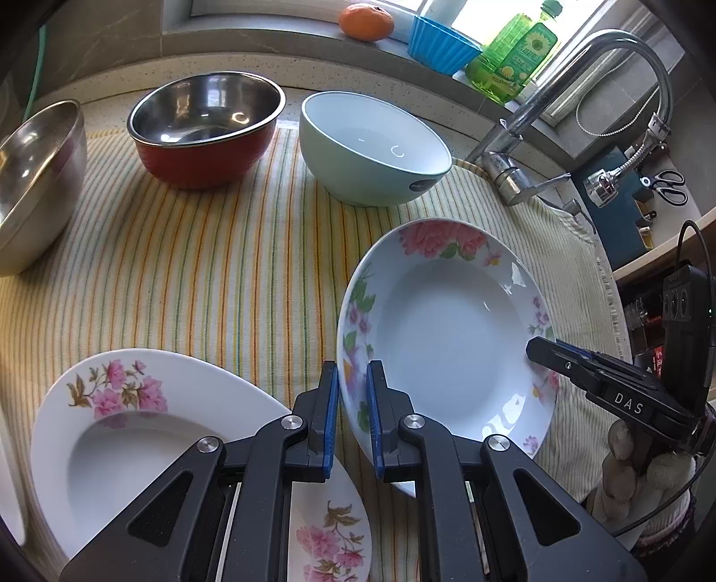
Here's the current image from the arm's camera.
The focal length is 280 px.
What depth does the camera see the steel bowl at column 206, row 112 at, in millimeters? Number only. 160
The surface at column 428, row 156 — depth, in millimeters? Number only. 183
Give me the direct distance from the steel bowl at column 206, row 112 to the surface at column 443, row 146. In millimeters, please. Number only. 189
